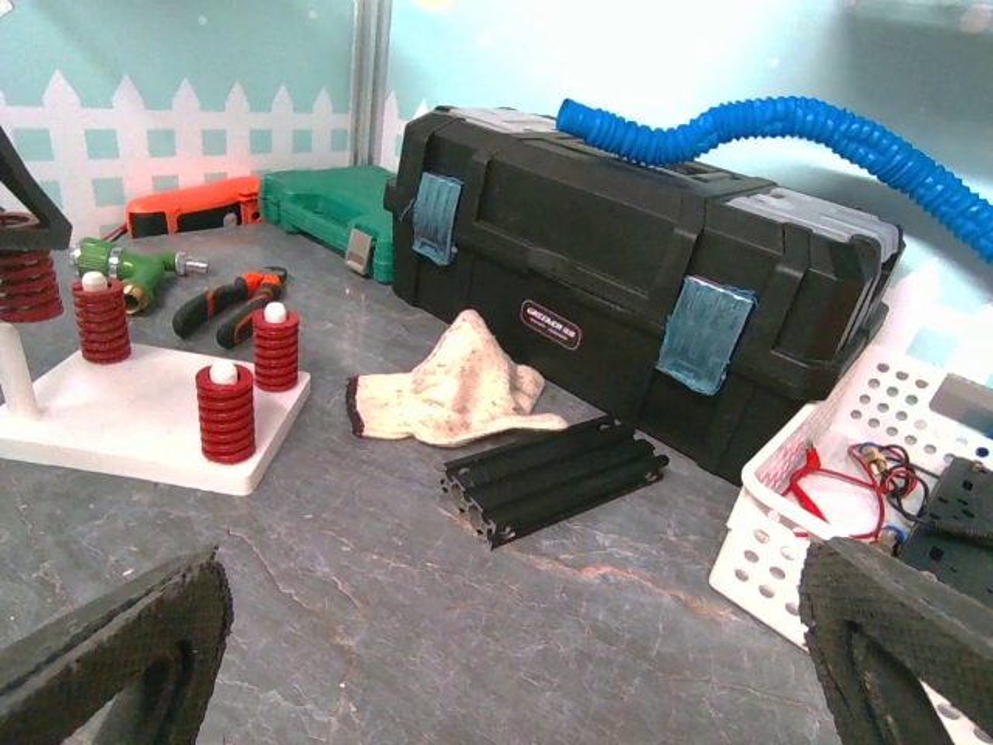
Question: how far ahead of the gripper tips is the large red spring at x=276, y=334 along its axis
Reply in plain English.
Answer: For the fingertips to be even with the large red spring at x=276, y=334, the arm must advance 28.5 cm.

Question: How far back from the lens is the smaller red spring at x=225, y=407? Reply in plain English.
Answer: From the viewpoint of this photo, the smaller red spring at x=225, y=407 is 32.7 cm away.

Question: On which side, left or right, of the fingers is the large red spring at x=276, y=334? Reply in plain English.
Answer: Relative to the end effector, the large red spring at x=276, y=334 falls on the left.

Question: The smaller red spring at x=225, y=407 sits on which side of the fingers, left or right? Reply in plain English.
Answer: The smaller red spring at x=225, y=407 lies to the gripper's left.

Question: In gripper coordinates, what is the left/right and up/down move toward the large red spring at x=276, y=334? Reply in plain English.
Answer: The sideways and vertical offset from the gripper's axis to the large red spring at x=276, y=334 is 14.6 cm left and 8.2 cm down.

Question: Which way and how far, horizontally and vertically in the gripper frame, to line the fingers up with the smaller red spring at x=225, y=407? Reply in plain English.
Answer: To line the gripper up with the smaller red spring at x=225, y=407 in its own frame, it should move 15.0 cm left and 9.3 cm down.

